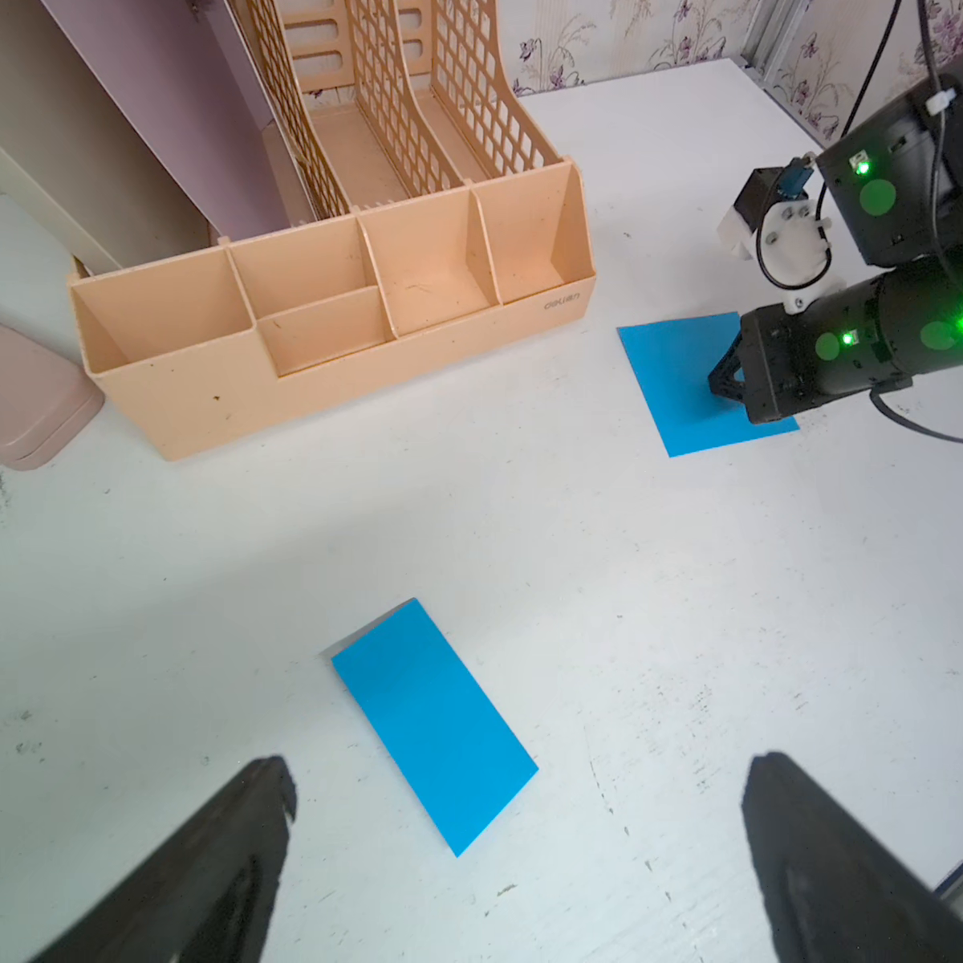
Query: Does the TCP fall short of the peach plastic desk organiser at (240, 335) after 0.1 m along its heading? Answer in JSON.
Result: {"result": true}
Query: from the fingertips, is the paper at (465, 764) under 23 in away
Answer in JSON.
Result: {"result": true}
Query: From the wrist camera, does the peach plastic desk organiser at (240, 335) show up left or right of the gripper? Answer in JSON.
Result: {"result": "left"}
